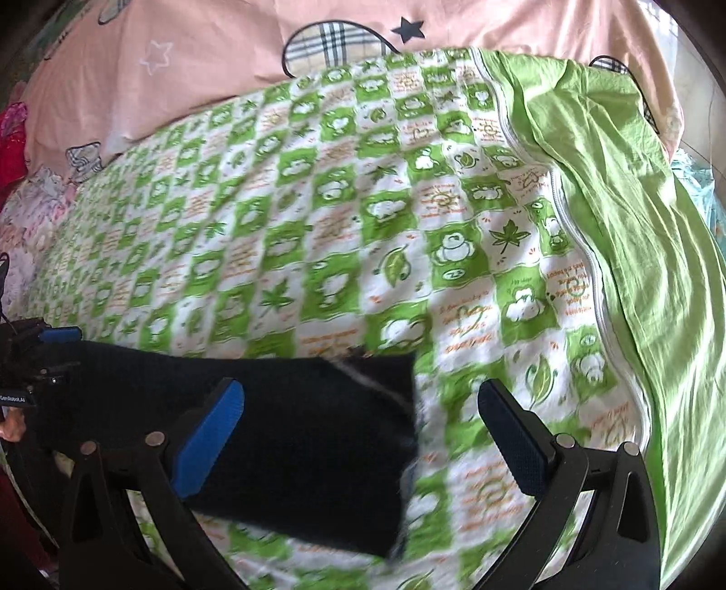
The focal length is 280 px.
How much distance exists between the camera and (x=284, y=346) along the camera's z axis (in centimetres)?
16.5

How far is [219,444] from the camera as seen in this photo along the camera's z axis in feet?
0.261

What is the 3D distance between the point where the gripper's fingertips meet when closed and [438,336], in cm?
4.9

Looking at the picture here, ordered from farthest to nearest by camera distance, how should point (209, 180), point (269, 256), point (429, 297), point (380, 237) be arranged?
1. point (209, 180)
2. point (269, 256)
3. point (380, 237)
4. point (429, 297)

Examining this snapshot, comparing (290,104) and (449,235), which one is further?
(290,104)

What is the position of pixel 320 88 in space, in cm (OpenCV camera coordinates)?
(-4.8, -25.6, 26.4)

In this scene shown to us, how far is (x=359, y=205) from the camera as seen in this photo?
20.1cm

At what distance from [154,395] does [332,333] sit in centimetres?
14.9

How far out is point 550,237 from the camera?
0.157 meters

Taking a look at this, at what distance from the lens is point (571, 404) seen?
0.371 ft

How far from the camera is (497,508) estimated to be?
0.095 meters

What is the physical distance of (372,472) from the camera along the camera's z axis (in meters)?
0.114

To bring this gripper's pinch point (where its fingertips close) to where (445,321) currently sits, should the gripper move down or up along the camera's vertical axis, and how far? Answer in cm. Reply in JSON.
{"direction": "up", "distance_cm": 2.4}

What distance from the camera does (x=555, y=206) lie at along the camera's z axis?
0.164 meters

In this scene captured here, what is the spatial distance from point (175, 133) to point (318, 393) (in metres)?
0.410

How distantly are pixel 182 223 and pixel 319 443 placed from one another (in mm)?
261

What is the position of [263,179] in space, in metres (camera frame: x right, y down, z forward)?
(-0.094, -0.118, 0.244)

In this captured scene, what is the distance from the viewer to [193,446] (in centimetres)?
6.4

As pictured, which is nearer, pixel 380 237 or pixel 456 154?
pixel 380 237

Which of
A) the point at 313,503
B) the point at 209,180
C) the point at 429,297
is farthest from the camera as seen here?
the point at 209,180

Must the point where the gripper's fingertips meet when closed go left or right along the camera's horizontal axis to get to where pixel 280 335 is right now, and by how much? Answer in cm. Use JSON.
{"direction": "left", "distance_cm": 5.1}

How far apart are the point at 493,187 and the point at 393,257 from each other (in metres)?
0.104

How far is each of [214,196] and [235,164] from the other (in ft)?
0.147

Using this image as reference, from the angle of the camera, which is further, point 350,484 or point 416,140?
point 416,140

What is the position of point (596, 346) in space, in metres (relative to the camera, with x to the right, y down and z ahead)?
(0.146, 0.029, 0.124)

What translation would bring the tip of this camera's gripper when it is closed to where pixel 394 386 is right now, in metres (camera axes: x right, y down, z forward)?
(0.015, 0.004, -0.004)

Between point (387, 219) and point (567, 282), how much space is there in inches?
5.20
